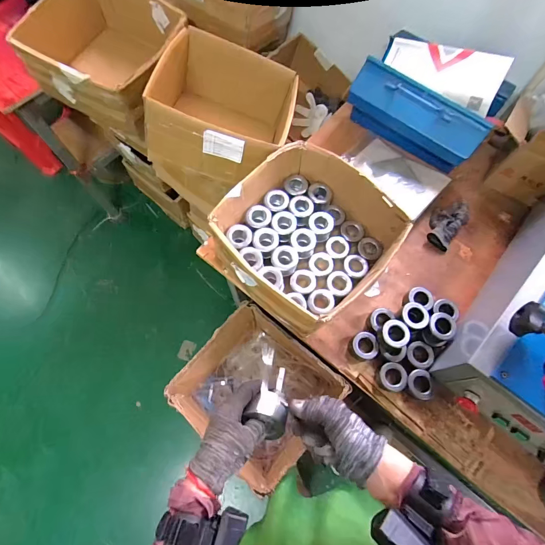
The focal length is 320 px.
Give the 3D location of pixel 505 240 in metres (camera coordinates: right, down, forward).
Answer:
(0.611, -0.085, 0.847)

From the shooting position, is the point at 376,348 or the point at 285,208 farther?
the point at 285,208

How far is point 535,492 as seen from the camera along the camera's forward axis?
647mm

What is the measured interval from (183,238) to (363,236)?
953 millimetres

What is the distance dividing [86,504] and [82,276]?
0.891 meters

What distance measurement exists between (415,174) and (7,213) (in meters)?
1.982

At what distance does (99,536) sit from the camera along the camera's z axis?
1.185m

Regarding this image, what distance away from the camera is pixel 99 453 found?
1.283 meters

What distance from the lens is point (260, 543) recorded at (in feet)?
1.665

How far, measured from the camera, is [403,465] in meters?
0.355

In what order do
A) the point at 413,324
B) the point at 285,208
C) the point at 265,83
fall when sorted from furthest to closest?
the point at 265,83, the point at 285,208, the point at 413,324

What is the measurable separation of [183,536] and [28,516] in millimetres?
1282

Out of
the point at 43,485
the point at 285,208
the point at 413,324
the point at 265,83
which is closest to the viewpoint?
the point at 413,324

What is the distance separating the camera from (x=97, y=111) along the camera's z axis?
34.68 inches

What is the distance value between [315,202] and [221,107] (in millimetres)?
465

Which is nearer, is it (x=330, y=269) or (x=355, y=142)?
(x=330, y=269)

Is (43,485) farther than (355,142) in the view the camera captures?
Yes

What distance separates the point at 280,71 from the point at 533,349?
853 mm

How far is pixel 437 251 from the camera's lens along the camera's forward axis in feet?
2.746

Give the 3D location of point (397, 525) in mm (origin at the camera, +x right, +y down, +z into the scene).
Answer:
(122, 248, 317)

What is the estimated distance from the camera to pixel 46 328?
1.370 meters

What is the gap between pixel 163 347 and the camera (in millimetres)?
1443

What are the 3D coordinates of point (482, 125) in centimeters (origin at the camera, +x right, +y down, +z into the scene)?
(48.9, -34.2, 75.0)
